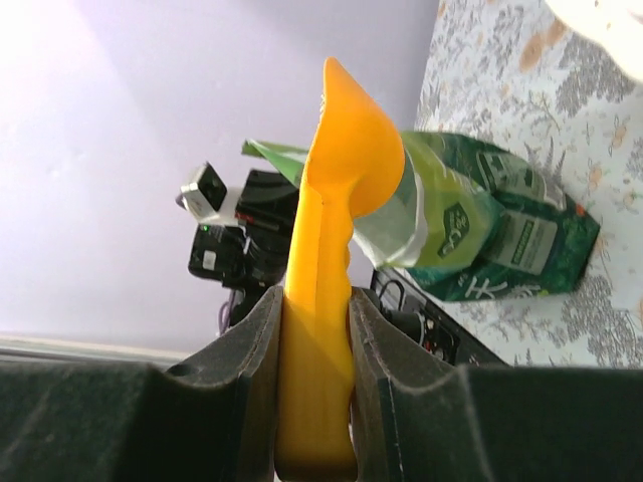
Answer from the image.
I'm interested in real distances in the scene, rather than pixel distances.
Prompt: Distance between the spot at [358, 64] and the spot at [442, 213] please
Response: About 0.660 metres.

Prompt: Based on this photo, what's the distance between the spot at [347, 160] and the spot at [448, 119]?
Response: About 0.546 metres.

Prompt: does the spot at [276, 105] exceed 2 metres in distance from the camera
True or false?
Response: False.

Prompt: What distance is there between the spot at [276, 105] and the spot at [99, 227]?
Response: About 0.455 metres.

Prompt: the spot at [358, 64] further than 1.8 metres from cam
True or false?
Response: False.

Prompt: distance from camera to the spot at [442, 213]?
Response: About 0.283 metres.

